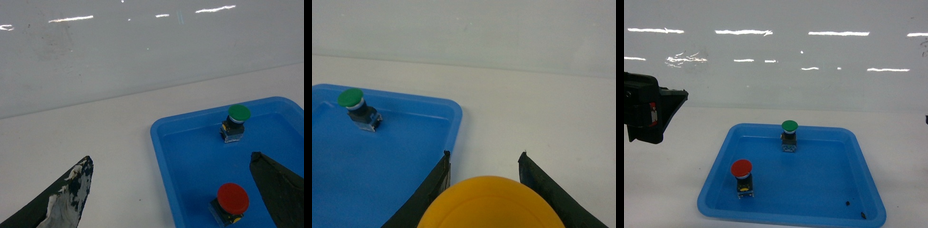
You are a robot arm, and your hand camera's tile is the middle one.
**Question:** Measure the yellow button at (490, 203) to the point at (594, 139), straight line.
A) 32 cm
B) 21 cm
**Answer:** A

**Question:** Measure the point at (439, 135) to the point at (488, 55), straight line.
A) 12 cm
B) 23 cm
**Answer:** B

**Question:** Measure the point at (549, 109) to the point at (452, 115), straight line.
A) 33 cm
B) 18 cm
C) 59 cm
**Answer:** B

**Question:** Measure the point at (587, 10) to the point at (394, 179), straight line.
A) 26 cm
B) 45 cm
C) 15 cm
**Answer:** B

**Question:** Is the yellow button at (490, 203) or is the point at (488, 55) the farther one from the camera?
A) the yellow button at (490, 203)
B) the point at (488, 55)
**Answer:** B

